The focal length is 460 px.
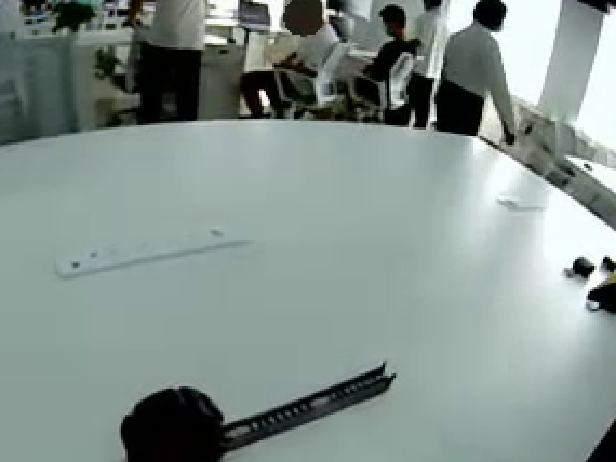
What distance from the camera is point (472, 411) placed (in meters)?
0.516

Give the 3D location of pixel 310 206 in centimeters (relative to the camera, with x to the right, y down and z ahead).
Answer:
(0.5, -4.8, 88.4)

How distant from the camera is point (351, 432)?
443mm

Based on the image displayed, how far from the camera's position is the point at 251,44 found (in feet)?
12.870

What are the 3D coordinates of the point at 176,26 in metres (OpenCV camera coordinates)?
(-0.783, -1.409, 2.789)

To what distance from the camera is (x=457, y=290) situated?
755mm

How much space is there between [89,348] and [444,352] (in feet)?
1.504

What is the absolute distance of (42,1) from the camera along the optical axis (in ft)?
15.238

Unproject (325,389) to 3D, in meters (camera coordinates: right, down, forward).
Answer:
(0.022, 0.169, 0.476)

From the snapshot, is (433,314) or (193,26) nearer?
(433,314)

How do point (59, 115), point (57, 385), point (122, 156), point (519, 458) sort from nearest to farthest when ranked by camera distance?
point (57, 385) < point (519, 458) < point (122, 156) < point (59, 115)

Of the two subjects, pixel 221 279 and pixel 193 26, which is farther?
pixel 193 26

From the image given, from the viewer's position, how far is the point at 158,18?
2.771 metres

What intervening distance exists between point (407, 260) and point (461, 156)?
0.919 m

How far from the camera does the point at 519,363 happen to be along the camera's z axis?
2.066 feet

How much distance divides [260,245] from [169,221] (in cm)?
15.5

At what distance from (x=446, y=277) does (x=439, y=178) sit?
0.554 meters

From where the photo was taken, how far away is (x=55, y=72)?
1031mm

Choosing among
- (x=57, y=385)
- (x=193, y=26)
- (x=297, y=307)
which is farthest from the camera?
(x=193, y=26)

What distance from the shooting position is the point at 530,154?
13.067 ft

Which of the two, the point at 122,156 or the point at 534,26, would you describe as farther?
the point at 534,26

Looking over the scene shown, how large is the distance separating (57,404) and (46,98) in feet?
3.098

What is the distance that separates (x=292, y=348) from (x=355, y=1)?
182.61 inches
